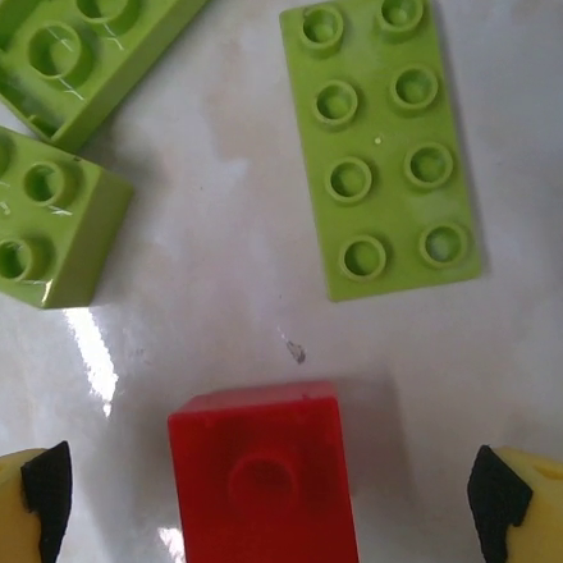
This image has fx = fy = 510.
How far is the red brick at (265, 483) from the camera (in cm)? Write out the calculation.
Real size ≈ 3.1 cm
Edges: (178, 496), (346, 473)
Size in the image = √((346 - 178)² + (496 - 473)²) = 170 px
Depth = focal length · real size / size in the image = 510 · 3.1 / 170 = 9.3 cm
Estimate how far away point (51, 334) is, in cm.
12.1
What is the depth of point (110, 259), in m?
0.120
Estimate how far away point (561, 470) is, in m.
0.079
